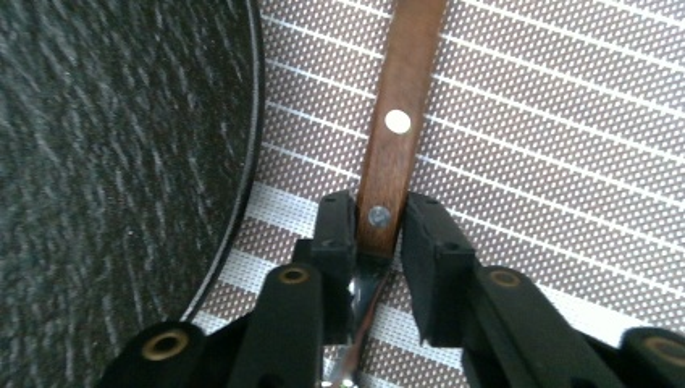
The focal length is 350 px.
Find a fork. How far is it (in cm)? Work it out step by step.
Location: (396, 138)
Edge pixels: (361, 188), (405, 197)
Size in the image = sqrt((405 - 361)^2 + (197 - 188)^2) = 45 px
True size ≈ 1.1 cm
Depth = focal length * true size / size in the image = 350 * 1.1 / 45 = 8.6 cm
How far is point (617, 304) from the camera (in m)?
0.11
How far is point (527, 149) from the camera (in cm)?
11.2
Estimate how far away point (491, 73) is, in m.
0.11
